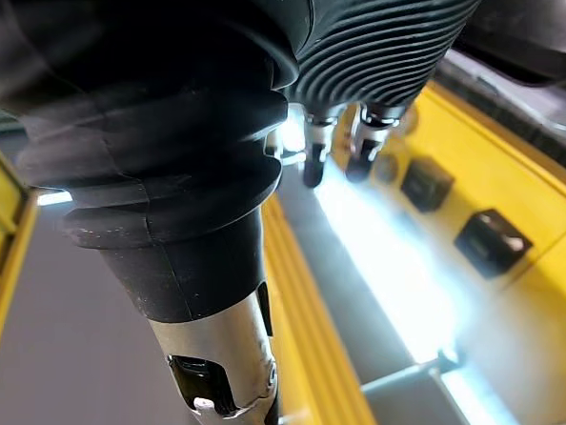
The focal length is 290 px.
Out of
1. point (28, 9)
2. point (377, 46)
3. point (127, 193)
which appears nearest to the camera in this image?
point (28, 9)

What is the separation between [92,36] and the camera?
4.1 cm

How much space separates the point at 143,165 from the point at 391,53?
91mm

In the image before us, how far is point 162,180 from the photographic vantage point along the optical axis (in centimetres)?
5.7

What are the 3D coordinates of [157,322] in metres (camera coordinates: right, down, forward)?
(-0.032, 0.028, 0.073)

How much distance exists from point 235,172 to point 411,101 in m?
0.11

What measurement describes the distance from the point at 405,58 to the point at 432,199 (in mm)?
699

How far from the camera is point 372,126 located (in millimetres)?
160

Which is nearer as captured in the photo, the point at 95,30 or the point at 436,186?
the point at 95,30

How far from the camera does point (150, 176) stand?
5.6 cm

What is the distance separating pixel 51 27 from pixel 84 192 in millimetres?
31

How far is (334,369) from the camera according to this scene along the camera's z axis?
0.33m

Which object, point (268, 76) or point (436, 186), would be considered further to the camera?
point (436, 186)

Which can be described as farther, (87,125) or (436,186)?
(436,186)

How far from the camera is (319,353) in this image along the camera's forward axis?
1.097 ft

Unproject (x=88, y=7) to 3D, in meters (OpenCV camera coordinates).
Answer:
(-0.026, -0.027, 0.039)

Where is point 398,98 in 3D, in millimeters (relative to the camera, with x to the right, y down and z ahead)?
(51, -50, 131)

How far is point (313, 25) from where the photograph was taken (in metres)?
0.07

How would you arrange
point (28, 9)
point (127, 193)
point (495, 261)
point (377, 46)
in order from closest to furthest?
point (28, 9) → point (127, 193) → point (377, 46) → point (495, 261)

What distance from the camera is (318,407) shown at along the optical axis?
0.29 m

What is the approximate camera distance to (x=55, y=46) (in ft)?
0.13

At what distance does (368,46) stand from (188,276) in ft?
0.29

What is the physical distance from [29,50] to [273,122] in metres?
0.04
